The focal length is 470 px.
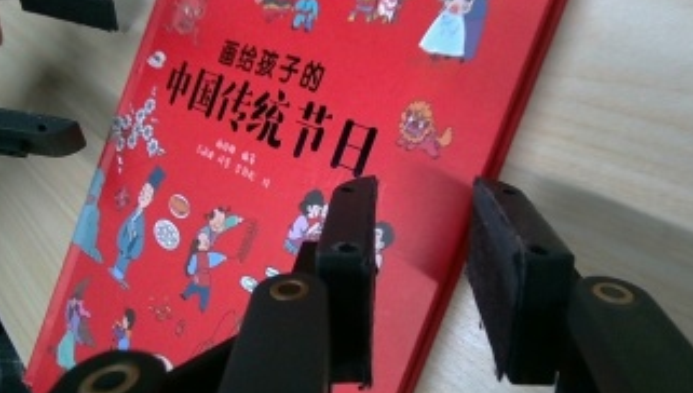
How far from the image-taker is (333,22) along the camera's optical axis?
145 mm

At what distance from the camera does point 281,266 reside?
14.3 cm

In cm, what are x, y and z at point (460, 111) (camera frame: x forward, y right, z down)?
(10.6, 2.6, -2.0)

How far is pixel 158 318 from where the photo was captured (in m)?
0.181

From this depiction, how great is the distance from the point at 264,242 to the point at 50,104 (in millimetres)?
215

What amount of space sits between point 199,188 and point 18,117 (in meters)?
0.083

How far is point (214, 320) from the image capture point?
0.163 meters

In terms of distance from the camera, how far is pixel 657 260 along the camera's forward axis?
0.324 feet

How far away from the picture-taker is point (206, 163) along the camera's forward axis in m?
0.177

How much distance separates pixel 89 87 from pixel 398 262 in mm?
226

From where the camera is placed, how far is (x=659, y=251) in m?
0.099

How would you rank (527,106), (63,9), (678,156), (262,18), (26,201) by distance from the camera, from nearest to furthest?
(678,156) < (527,106) < (262,18) < (63,9) < (26,201)

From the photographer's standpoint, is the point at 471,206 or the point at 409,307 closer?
the point at 471,206

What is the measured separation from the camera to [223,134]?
0.568 feet

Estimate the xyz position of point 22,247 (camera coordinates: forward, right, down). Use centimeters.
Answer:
(28.3, -18.6, 2.9)

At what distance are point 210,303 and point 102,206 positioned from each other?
0.087 m

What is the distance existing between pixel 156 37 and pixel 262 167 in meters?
0.096

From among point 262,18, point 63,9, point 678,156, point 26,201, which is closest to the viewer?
point 678,156

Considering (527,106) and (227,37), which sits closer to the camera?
(527,106)

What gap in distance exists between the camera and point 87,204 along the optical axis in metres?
0.225

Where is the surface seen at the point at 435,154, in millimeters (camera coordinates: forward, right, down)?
(108, 21, -10)

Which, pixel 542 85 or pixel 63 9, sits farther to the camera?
pixel 63 9

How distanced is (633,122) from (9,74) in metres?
0.383
